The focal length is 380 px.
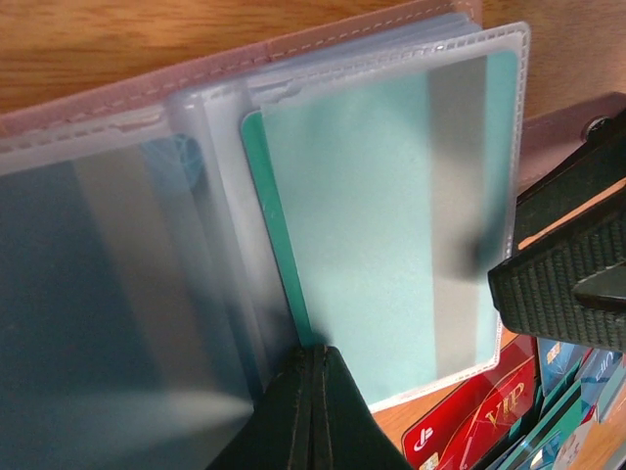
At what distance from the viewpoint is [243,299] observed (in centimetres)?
8.0

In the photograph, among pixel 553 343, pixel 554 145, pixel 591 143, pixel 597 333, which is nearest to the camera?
pixel 597 333

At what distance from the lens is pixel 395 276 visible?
8.9 cm

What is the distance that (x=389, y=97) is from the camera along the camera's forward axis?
0.227 ft

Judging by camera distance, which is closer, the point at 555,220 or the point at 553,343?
the point at 555,220

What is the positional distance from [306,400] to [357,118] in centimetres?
5.1

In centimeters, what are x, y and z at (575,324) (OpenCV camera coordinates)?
(5.8, 2.0, 8.3)

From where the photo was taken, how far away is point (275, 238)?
76 millimetres

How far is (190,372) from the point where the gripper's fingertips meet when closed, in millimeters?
30

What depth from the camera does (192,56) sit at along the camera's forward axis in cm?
6.6

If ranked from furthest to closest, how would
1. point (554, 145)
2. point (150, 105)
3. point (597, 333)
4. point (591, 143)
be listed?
1. point (554, 145)
2. point (591, 143)
3. point (597, 333)
4. point (150, 105)

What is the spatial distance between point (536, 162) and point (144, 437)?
0.463 feet

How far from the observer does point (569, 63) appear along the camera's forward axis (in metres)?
0.129

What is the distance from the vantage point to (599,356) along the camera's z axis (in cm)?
22.8

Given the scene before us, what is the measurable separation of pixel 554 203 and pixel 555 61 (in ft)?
0.167

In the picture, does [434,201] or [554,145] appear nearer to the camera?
[434,201]

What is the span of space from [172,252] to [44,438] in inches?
1.60

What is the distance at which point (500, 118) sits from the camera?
0.257 ft

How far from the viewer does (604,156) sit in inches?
4.13

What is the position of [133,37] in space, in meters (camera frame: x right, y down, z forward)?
(-0.028, -0.031, 0.060)

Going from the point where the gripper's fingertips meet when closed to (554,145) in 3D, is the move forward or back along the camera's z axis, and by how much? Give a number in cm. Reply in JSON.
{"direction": "forward", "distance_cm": 3.9}

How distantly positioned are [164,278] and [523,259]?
74mm

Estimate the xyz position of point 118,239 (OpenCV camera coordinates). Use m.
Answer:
(-0.033, 0.001, 0.065)

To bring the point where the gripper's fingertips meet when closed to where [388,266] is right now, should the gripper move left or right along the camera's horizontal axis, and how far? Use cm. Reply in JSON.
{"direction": "right", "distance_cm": 1.7}

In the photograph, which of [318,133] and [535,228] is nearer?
[318,133]

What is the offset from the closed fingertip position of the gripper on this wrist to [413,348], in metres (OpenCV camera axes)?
(0.027, -0.003, 0.007)

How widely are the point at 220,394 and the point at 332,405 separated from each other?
33mm
